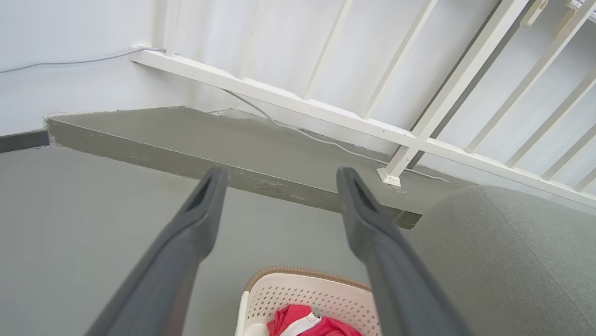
Less than 20 centimeters from the camera: is that where the spot at x=360, y=189 is?
Yep.
Not the pixel distance, the real one: how far is the spot at x=363, y=27 from the spot at x=360, y=189 (centimetres)? Reply in plain English.
That's roughly 94.5 centimeters.
The spot at x=441, y=26 and the spot at x=252, y=76: distance (centimetres)? Reply in plain English.
64.1 centimeters or so.
Work out how far the spot at x=443, y=212 is from the spot at x=423, y=87. I need it in centimetres. Reply in plain English.
About 58.7 centimeters, straight-line.
Say which is more distant from the camera: the spot at x=252, y=76 or the spot at x=443, y=212. Reply in plain English.
The spot at x=252, y=76 lies farther out.
Say the depth of the spot at x=441, y=26. I need it in centimetres. Reply in plain English.
Close to 92.2 centimeters.
Distance of the spot at x=289, y=183 from the lens (centimetres)? Reply in plain English.
The camera is 77.2 centimeters from the spot at x=289, y=183.
